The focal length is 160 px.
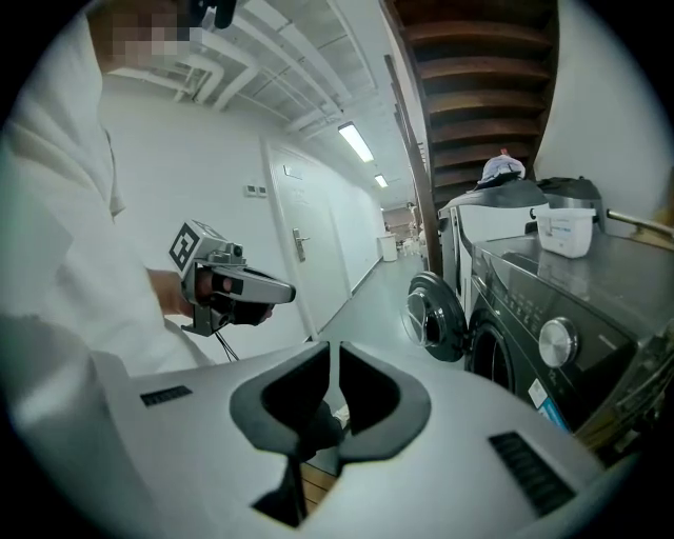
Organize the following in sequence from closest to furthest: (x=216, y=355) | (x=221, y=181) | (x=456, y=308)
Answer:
(x=456, y=308) → (x=216, y=355) → (x=221, y=181)

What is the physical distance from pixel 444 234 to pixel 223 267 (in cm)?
124.6

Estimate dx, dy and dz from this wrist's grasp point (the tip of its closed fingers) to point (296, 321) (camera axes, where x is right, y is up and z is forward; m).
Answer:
(-0.374, -0.452, 1.314)

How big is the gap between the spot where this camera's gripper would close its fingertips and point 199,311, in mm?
196

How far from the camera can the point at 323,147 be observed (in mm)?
2349

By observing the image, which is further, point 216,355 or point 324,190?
point 324,190

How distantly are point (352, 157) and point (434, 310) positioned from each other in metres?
3.560

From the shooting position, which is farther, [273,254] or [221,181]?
[273,254]

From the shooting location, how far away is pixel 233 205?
97.9 cm

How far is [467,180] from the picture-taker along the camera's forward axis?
1.321m

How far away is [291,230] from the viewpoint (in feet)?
4.931

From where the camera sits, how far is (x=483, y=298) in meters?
0.366

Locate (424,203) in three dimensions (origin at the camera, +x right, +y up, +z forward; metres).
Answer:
(1.015, 0.742, 1.631)

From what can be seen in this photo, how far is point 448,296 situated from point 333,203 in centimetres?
220.9

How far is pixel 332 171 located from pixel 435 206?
71.29 inches

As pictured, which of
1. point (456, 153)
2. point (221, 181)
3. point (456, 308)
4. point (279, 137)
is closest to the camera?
point (456, 308)

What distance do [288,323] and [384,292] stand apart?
65.74 inches

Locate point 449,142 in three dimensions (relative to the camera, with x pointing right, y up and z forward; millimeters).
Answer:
(995, 1114, 1017)

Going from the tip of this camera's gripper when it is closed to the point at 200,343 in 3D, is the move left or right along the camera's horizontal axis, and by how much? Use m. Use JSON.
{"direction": "left", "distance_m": 0.766}

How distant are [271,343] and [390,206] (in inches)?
177.08

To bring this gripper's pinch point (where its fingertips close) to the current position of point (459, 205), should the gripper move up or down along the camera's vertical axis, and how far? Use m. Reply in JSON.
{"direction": "up", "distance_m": 0.403}

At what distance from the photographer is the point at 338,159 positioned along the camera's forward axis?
285.1 cm

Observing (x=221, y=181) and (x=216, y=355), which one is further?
(x=221, y=181)

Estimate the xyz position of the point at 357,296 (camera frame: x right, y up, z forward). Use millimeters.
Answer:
(333, -469, 2564)

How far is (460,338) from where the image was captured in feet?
1.717

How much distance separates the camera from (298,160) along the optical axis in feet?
5.592

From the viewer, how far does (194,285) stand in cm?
15.5
